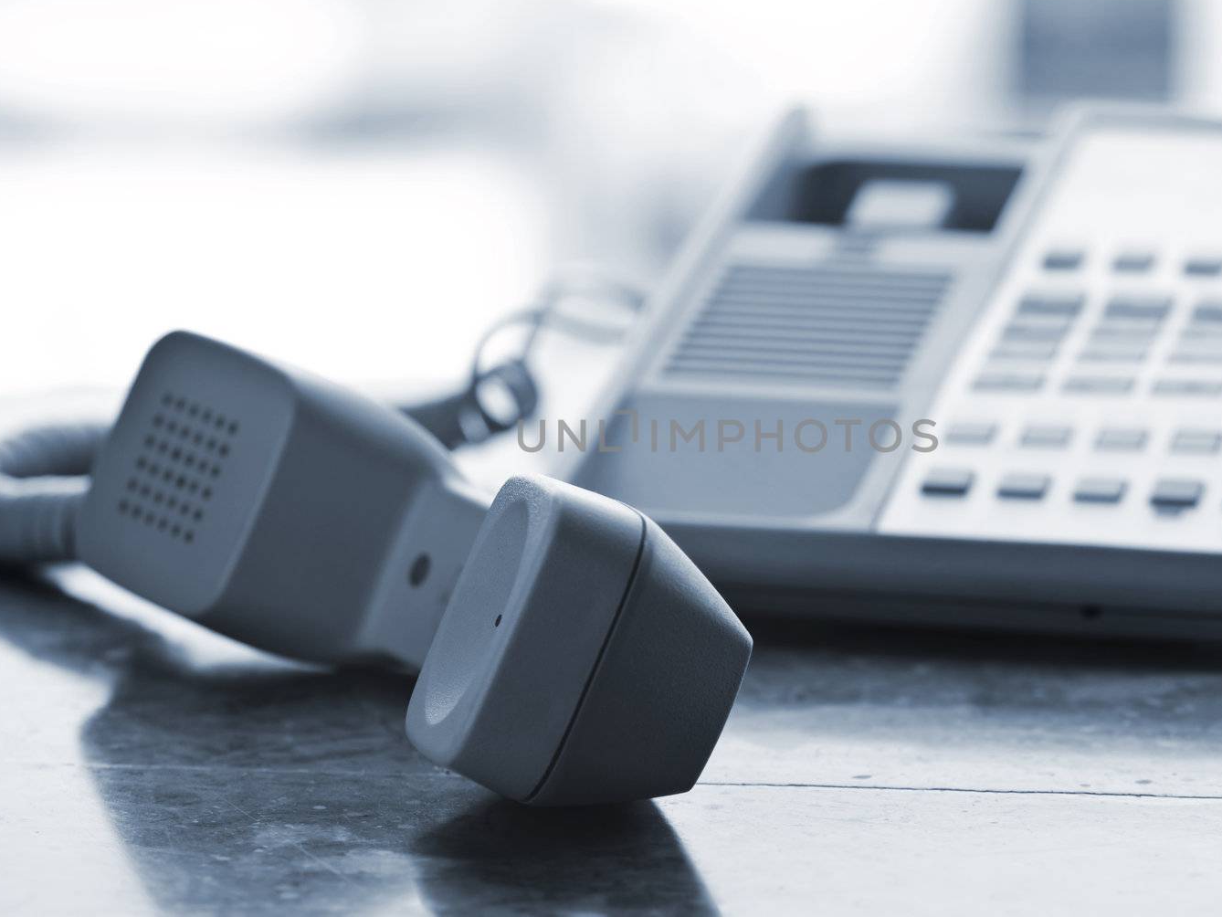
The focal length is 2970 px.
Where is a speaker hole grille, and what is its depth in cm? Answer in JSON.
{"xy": [178, 467], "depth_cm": 71.9}
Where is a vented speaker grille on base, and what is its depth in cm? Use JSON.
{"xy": [811, 325], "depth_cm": 84.6}
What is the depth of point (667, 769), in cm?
61.9
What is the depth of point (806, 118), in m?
0.96
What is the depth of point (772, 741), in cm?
68.3
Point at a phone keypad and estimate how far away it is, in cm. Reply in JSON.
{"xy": [1164, 349], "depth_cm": 81.1}
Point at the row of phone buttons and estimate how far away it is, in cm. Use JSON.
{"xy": [1103, 490], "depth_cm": 75.4}
